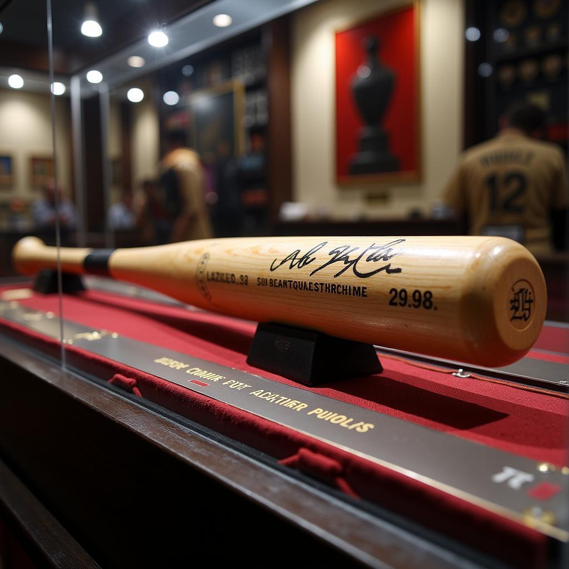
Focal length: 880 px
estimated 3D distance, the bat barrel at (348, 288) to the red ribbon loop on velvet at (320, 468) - 0.139 metres
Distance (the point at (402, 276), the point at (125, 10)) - 0.478 metres
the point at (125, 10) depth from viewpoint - 0.885 metres
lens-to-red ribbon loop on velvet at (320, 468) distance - 0.509 metres
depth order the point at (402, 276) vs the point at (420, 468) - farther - the point at (402, 276)
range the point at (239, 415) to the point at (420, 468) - 0.133 metres
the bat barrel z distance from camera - 0.599 metres
